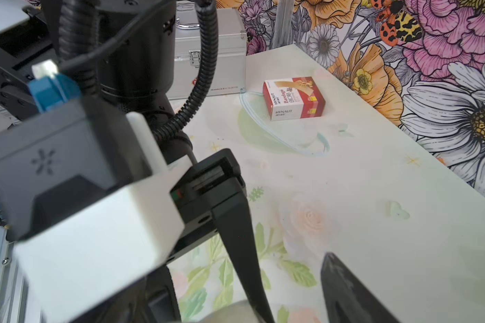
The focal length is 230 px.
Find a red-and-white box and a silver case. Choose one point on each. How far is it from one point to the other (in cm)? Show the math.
Red-and-white box: pixel (294, 99), depth ≈ 56.2 cm
Silver case: pixel (232, 41), depth ≈ 55.0 cm
Gap across the image ≈ 19.9 cm
Depth gap = 56.2 - 55.0 = 1.2 cm
Total distance = √(gap across the image² + depth gap²) = √(19.9² + 1.2²) = 19.9 cm
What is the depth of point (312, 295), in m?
0.342
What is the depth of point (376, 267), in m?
0.365
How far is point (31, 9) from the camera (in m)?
0.188
